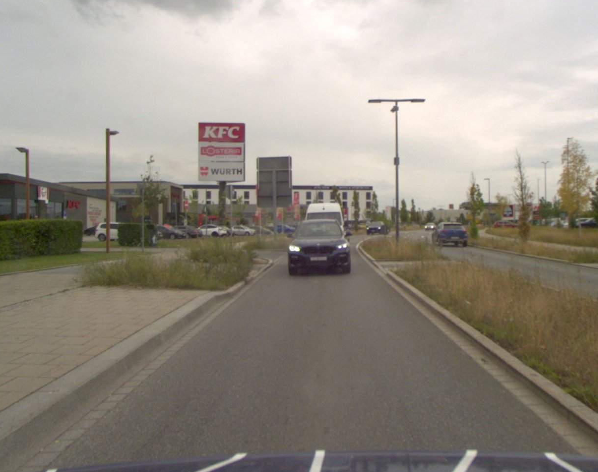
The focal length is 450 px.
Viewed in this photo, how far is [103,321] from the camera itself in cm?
706

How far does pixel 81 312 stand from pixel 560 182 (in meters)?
33.1

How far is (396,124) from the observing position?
791 inches

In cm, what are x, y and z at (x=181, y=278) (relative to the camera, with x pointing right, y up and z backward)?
(-246, -90, -976)

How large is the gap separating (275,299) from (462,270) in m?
4.76

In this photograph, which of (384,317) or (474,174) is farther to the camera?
(474,174)

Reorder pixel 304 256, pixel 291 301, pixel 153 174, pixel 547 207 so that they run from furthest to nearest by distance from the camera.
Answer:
pixel 547 207 > pixel 153 174 > pixel 304 256 > pixel 291 301

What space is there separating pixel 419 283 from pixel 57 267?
36.6ft

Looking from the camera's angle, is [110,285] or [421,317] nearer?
[421,317]

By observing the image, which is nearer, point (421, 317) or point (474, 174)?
point (421, 317)

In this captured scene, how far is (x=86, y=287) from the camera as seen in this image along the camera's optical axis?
9.75 meters

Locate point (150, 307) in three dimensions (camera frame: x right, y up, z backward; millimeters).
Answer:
(-2646, -1291, -8315)

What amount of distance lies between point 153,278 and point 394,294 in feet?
17.4

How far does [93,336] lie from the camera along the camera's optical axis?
6.23 meters

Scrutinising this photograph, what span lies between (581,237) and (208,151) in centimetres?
6384

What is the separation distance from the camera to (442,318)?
692 cm

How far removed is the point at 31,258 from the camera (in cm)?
1772

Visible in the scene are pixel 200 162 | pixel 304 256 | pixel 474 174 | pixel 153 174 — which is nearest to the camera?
pixel 304 256

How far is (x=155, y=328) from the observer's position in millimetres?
6685

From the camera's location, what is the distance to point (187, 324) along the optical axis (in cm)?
707

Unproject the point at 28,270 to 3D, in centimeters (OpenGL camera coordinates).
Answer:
(-790, -101, -1367)

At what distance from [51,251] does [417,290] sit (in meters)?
15.7

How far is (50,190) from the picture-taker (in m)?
55.2
